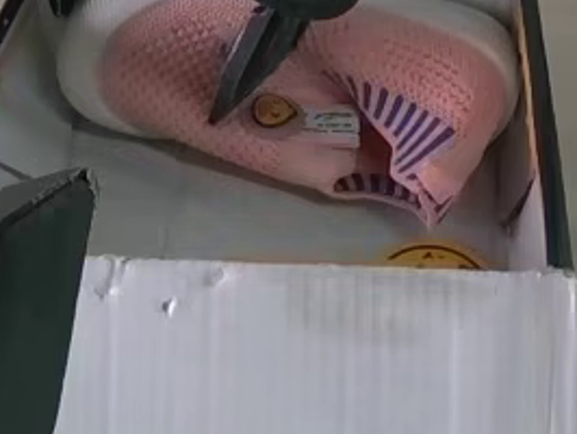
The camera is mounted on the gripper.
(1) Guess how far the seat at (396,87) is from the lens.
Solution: no seat in this image
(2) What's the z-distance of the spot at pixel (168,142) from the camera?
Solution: 0.315 meters
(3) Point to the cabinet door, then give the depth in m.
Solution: not in this picture
